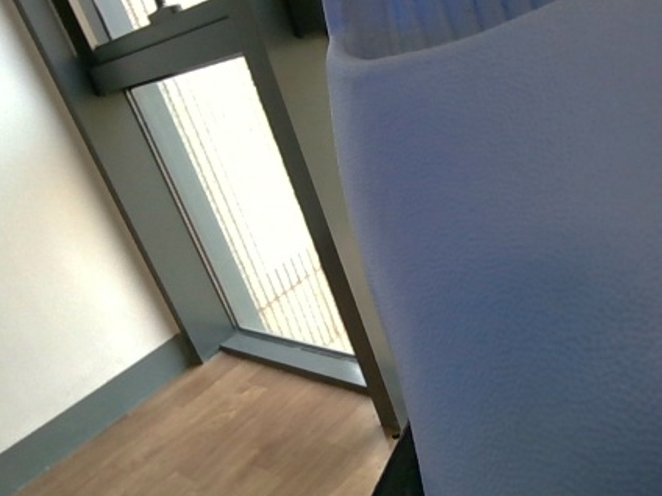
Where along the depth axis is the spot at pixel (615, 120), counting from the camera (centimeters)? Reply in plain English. The depth is 6.4 centimetres.
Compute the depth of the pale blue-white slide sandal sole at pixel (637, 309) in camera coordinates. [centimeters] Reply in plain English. Its depth is about 6.2 centimetres.
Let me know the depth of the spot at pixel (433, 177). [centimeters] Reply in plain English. Looks like 7.1 centimetres.
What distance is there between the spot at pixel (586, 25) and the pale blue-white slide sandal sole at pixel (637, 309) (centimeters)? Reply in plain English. Around 3.1 centimetres.
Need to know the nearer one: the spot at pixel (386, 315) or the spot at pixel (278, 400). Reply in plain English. The spot at pixel (386, 315), I think.
